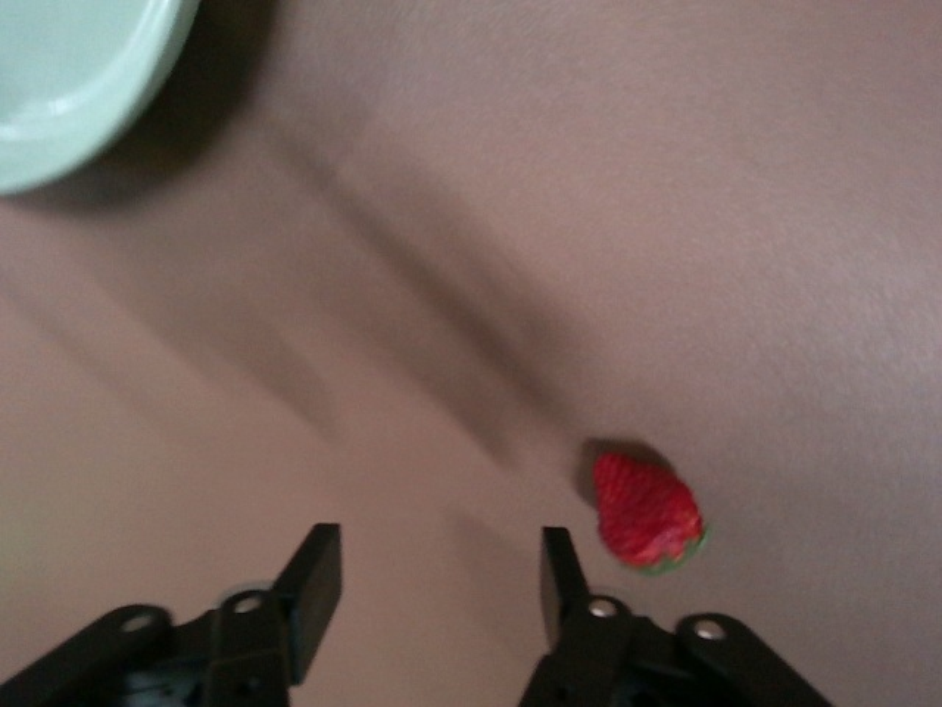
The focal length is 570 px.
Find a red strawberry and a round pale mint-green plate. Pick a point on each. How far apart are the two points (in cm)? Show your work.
Red strawberry: at (649, 514), depth: about 16.5 cm
Round pale mint-green plate: at (83, 62), depth: about 17.7 cm
Gap in the image plane: about 22.1 cm
Depth gap = 17.7 - 16.5 = 1.2 cm
Distance = sqrt(gap in the image plane^2 + depth gap^2) = sqrt(22.1^2 + 1.2^2) = 22.1 cm
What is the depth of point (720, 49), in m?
0.144
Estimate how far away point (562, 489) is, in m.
0.196
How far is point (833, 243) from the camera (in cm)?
15.3
